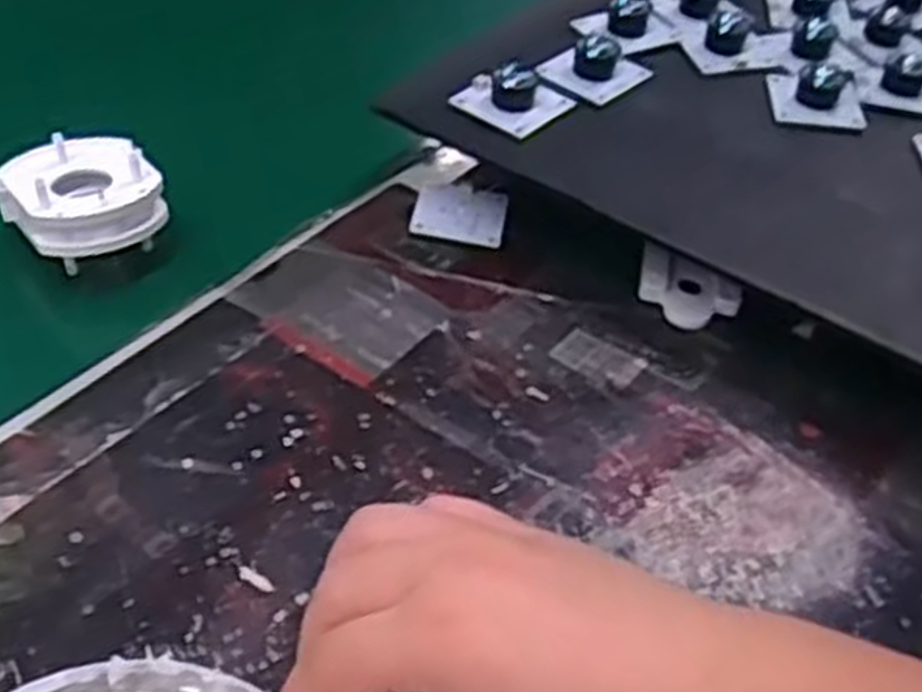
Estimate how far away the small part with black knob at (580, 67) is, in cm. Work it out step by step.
Endpoints: (535, 70), (652, 76)
True span ≈ 5.7 cm
Span in the image = √((652 − 535)² + (76 − 70)²) = 117 px
Focal length ≈ 1110 px
Distance from the camera = focal length × true span ÷ span in the image = 1110 × 5.7 ÷ 117 = 54.1 cm
